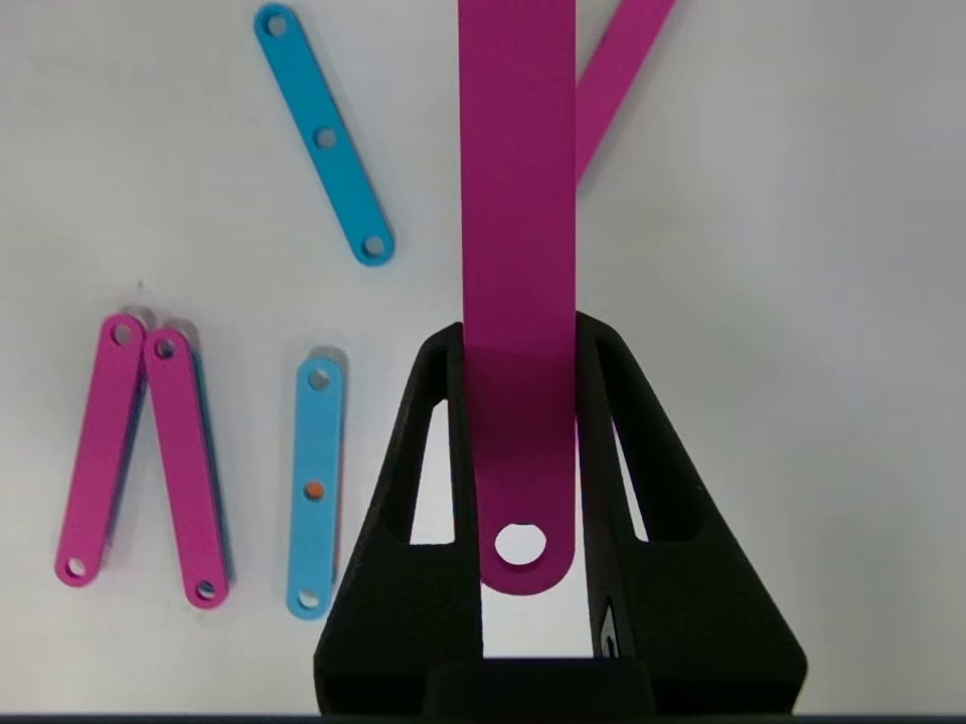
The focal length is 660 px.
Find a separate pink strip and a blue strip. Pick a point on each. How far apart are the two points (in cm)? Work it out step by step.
Separate pink strip: pixel (120, 348), depth ≈ 28.7 cm
Blue strip: pixel (321, 383), depth ≈ 28.9 cm
Difference in the image plane ≈ 9.0 cm
Depth difference = 28.9 - 28.7 = 0.2 cm
Distance = sqrt(difference in the image plane^2 + depth difference^2) = sqrt(9.0^2 + 0.2^2) = 9.0 cm
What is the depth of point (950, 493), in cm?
28.8
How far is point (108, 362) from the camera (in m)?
0.288
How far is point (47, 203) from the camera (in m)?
0.294
